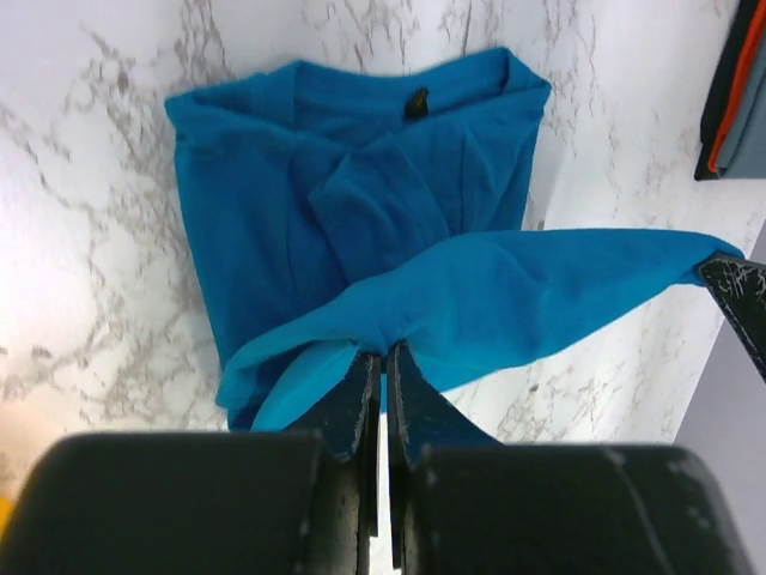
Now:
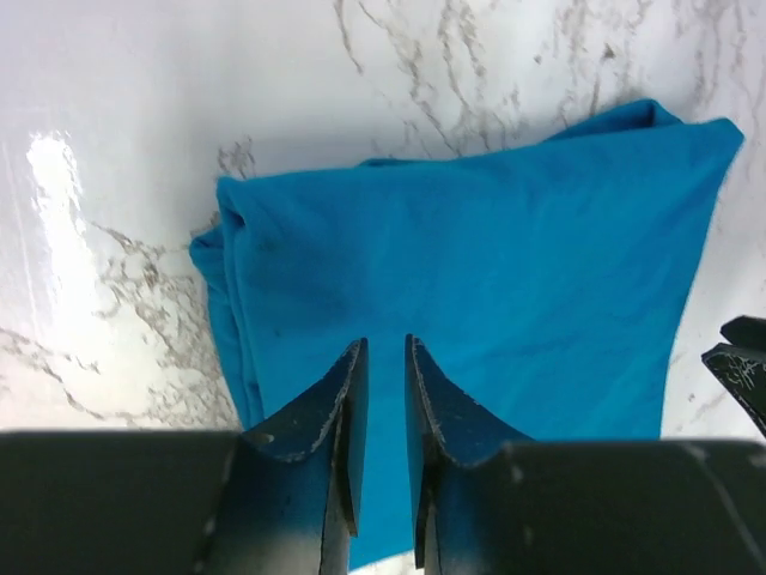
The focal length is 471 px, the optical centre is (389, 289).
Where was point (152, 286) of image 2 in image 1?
[123, 92]
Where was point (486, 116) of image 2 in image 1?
[387, 11]
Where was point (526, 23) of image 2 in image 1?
out of view
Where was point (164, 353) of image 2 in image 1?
[126, 156]
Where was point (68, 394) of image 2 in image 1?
[42, 175]
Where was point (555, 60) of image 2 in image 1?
out of view
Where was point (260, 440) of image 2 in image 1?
on the gripper
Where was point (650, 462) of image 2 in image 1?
on the gripper
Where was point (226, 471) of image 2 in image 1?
on the gripper
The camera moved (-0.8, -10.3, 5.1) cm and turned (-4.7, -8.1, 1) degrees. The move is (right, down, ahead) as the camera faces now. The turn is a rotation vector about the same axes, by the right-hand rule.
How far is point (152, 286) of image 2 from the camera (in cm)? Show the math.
Same point in image 1: (123, 92)
Lens distortion: small
Corrected for the turn = (123, 92) rotated by (4.7, 8.1, -1) degrees = (194, 64)
Shift in y = 64 − 286 = -222 px
Pixels from centre = 64 − 289 = -225 px
Depth = (focal length × move down − pixels from centre × move ahead) ÷ shift = (471 × (-10.3) − (-225) × 5.1) ÷ (-222) = (-4851.3 − (-1147.5)) ÷ (-222) = -3703.8 ÷ (-222) = 16.7 cm
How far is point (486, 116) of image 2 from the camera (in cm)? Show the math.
Same point in image 1: (387, 11)
Lens distortion: small
Corrected for the turn = (387, 11) rotated by (4.7, 8.1, -1) degrees = (450, -47)
Shift in y = -47 − 116 = -163 px
Pixels from centre = -47 − 289 = -336 px
Depth = (focal length × move down − pixels from centre × move ahead) ÷ shift = (471 × (-10.3) − (-336) × 5.1) ÷ (-163) = (-4851.3 − (-1713.6)) ÷ (-163) = -3137.7 ÷ (-163) = 19.2 cm
